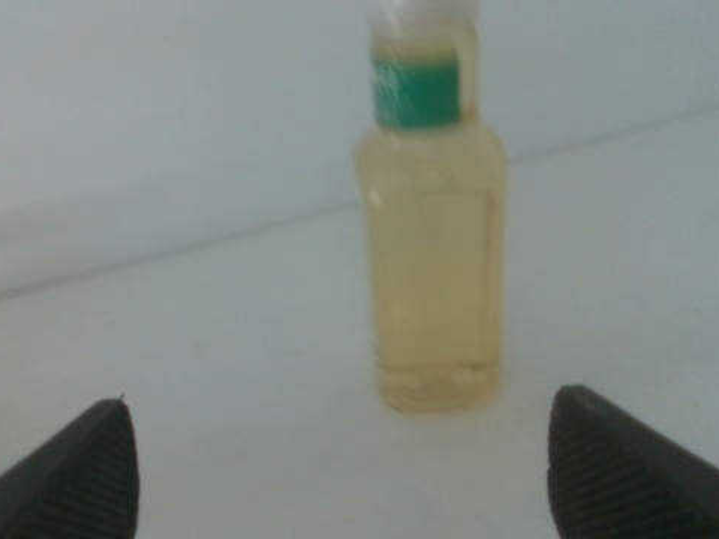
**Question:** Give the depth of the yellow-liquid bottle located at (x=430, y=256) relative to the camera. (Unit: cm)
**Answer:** 28.6

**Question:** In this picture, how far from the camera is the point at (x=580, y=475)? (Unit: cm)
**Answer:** 10.9

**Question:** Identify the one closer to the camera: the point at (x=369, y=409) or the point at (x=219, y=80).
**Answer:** point at (x=369, y=409)

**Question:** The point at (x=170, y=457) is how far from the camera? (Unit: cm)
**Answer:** 33.8

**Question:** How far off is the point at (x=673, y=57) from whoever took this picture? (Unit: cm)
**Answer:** 54.9

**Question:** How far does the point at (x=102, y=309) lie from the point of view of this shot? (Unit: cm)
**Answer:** 45.9

